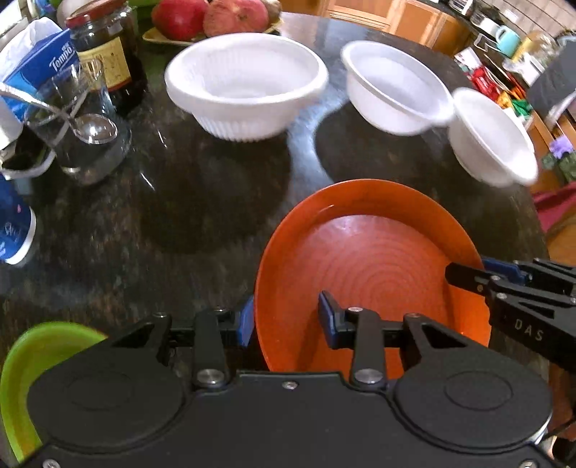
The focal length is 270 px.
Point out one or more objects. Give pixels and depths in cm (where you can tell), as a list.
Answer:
- spoon (83, 137): 17.5 cm
- green plate (40, 364)
- dark jar (108, 61): 17.8 cm
- orange plate (371, 266): 18.5 cm
- tissue pack (40, 68)

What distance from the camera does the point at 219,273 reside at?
0.606ft

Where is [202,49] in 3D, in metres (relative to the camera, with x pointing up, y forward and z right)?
(0.175, 0.199, -0.082)

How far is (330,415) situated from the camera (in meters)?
0.048

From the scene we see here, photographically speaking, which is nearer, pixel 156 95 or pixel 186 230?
pixel 186 230

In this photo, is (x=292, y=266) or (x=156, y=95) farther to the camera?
(x=156, y=95)

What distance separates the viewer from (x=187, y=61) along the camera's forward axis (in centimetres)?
18.8

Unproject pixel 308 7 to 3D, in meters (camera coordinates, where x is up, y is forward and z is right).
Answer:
(1.943, 1.671, 0.156)

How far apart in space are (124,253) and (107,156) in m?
0.099

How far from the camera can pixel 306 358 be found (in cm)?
15.3

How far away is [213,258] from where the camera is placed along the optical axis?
189mm

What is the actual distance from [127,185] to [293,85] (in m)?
0.178

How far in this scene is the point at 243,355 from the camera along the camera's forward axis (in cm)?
16.1

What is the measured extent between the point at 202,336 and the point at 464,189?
0.971 feet

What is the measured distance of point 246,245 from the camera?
0.196 meters

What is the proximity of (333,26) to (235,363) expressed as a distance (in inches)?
20.69

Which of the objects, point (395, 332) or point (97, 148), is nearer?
point (395, 332)

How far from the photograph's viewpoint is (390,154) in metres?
0.255
